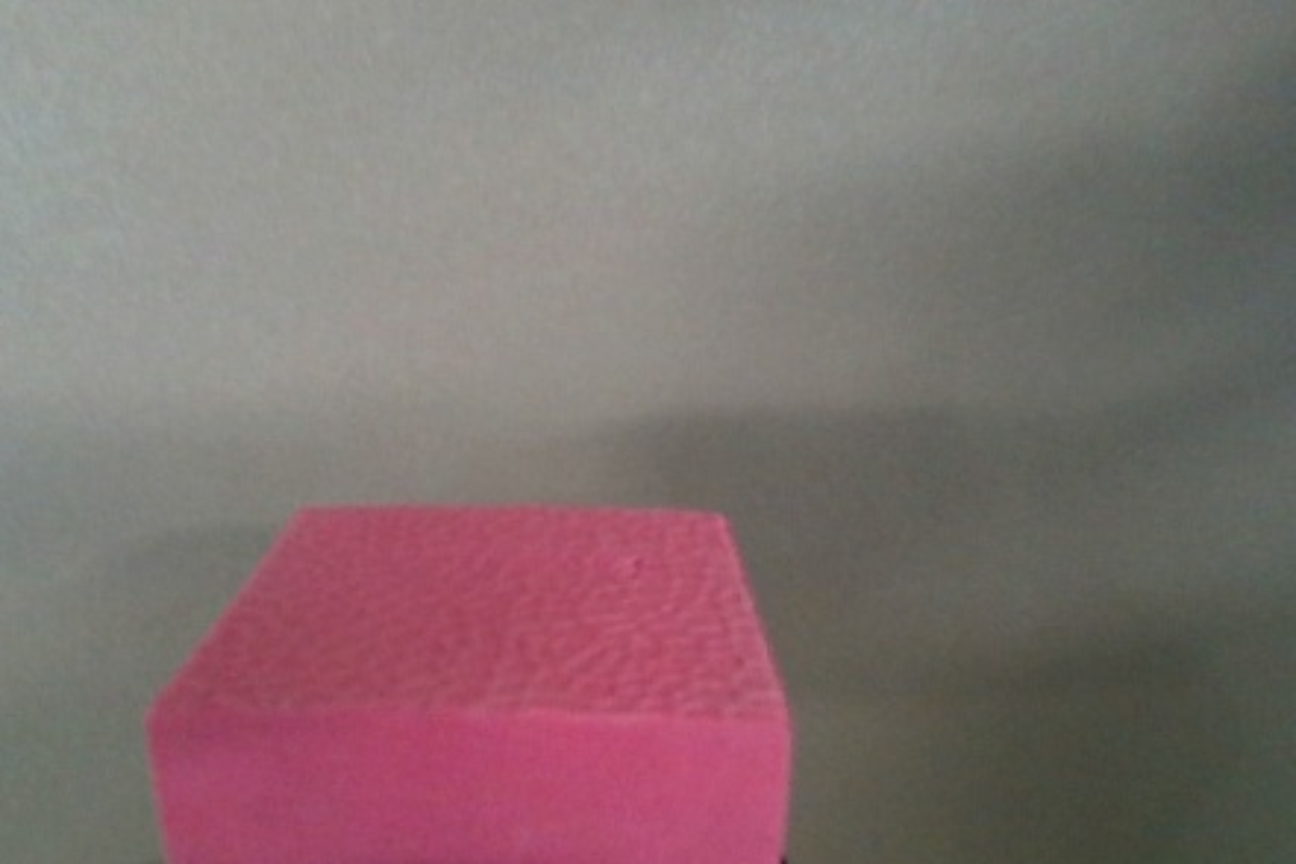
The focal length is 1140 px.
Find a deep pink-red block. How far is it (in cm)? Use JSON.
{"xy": [471, 747], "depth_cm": 10.6}
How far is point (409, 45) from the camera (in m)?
0.209
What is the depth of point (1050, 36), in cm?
21.5
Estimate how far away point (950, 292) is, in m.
0.224
